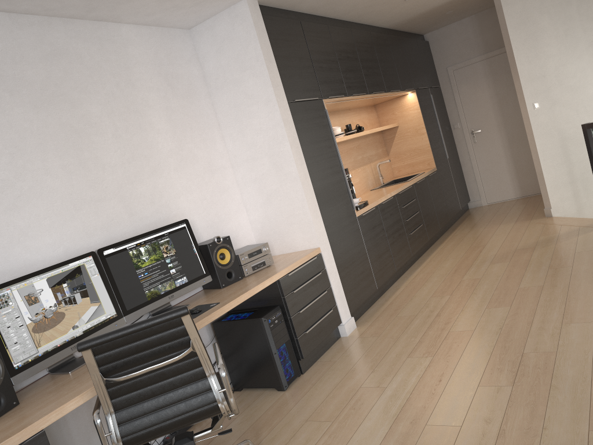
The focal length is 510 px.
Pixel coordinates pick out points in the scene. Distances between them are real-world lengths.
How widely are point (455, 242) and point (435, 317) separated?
2333mm

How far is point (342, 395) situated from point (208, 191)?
182 cm

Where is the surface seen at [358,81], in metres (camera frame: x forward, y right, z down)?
(5.23, 0.63, -1.44)

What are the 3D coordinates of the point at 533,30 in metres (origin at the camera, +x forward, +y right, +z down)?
(5.71, 2.63, -2.13)

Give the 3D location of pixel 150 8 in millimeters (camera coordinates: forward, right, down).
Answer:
(3461, -985, -1438)

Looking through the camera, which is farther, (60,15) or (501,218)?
(501,218)

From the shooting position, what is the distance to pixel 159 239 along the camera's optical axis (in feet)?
10.8

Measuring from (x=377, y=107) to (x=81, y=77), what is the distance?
4.55 m

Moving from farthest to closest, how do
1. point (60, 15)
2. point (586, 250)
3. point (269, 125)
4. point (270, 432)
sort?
point (586, 250)
point (269, 125)
point (60, 15)
point (270, 432)

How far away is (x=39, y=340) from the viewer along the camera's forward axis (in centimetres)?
252

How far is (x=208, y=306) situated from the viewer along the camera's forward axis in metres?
3.12

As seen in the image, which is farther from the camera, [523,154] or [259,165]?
[523,154]

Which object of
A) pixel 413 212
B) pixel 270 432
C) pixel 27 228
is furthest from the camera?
pixel 413 212

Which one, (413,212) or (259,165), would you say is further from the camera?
(413,212)

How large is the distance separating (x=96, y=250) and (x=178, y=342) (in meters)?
1.08

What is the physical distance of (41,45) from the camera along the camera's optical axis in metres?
3.02

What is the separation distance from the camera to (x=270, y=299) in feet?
11.8

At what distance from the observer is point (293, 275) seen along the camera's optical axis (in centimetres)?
366

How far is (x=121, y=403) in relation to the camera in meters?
2.22

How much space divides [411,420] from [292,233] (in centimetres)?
187

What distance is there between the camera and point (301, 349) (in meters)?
3.57

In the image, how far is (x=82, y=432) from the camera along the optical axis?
2.79 meters

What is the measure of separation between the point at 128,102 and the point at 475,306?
2917mm
